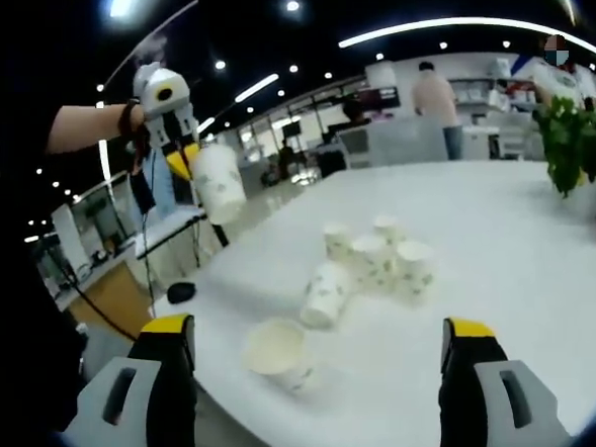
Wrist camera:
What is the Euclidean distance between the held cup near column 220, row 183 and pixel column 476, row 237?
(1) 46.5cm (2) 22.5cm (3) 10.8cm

1

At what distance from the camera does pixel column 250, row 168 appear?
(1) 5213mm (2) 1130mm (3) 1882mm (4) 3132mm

1

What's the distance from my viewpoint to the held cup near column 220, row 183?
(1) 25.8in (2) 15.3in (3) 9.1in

3

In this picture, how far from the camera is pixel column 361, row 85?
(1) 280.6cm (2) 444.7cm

2

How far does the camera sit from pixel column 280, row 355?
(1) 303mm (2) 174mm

2

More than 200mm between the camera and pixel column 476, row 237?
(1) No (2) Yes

2

